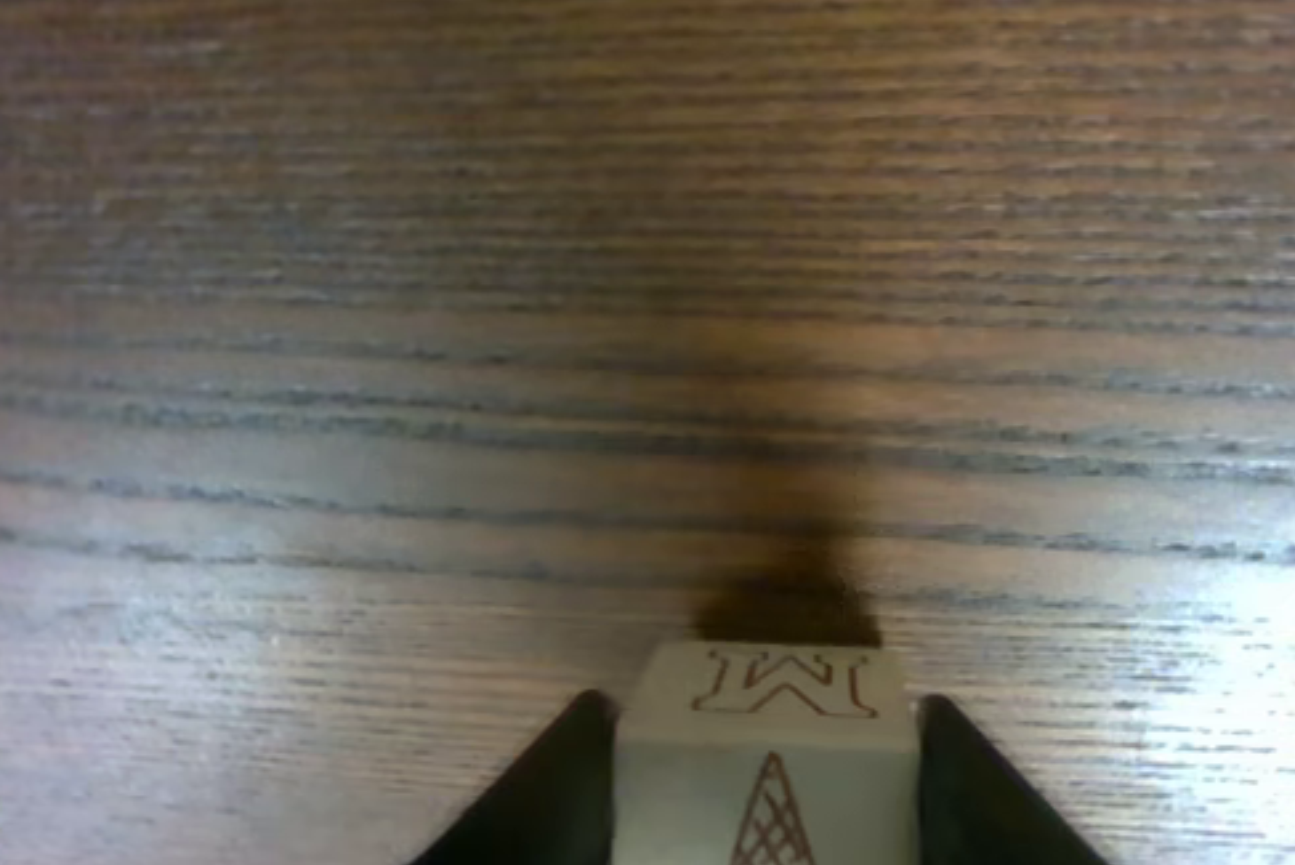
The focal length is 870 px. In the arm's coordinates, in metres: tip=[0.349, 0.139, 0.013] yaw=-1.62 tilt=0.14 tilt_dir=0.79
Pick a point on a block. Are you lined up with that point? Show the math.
Block: at (764, 738)
Going straight down, the gripper lands at: (759, 737)
Offset right in the picture: about 0.003 m
Offset up in the picture: about 0.009 m
Picture right, in the arm's axes = (cos(yaw), sin(yaw)) = (cos(-1.62), sin(-1.62)) = (-0.049, -0.999)
Picture up, in the arm's axes = (-sin(yaw), cos(yaw)) = (0.999, -0.049)
Move = offset right * picture right + offset up * picture up = 0.003 * (-0.049, -0.999) + 0.009 * (0.999, -0.049) = (0.009, -0.003) m
New position = tip + move = (0.349, 0.139) + (0.009, -0.003) = (0.358, 0.136) m
Length of the move = sqrt(0.009^2 + (-0.003)^2) = 0.009 m
Lined up (within 0.02 m)? 0.009 < 0.02, so yes
